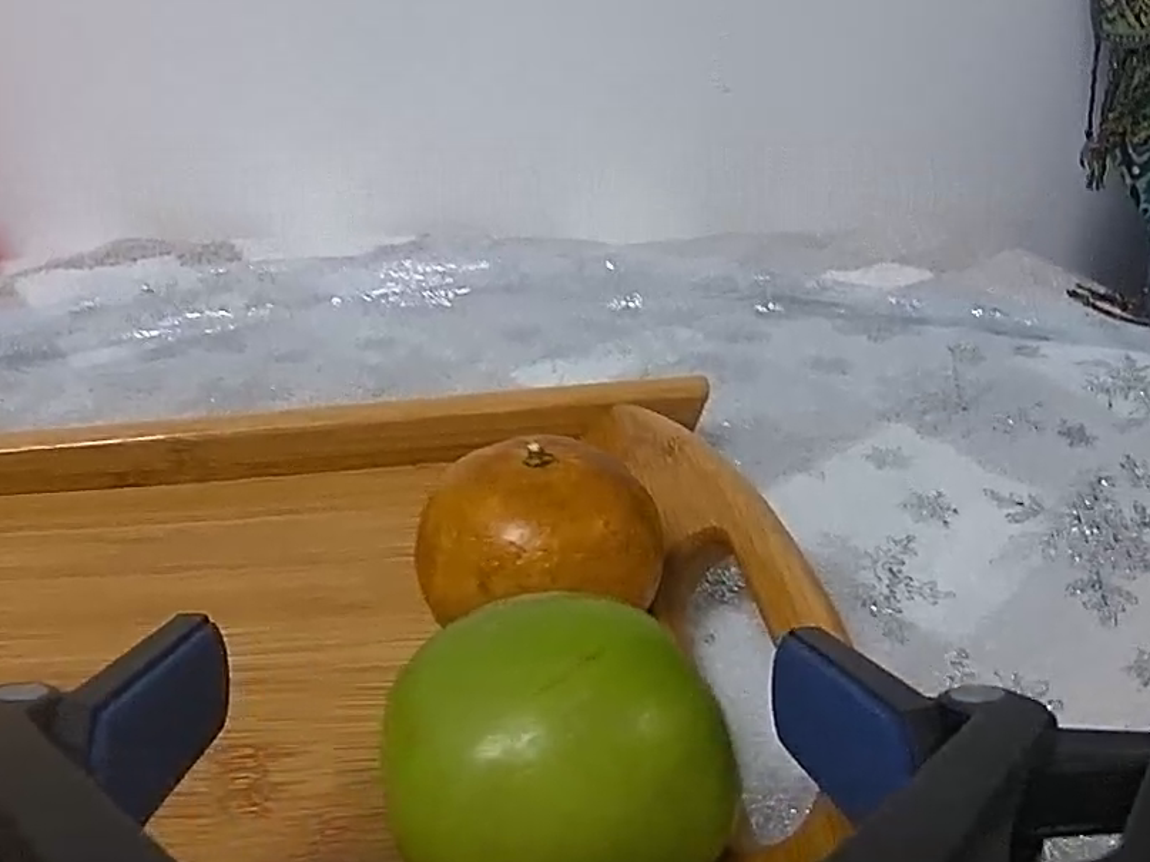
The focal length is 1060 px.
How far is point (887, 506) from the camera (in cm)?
29.6
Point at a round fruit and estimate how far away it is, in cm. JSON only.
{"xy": [560, 753], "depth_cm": 14.6}
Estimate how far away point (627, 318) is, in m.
0.44
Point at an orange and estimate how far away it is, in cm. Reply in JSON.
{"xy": [539, 539], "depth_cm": 21.4}
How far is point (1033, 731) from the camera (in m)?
0.08
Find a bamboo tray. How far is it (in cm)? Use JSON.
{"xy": [175, 453], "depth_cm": 30.4}
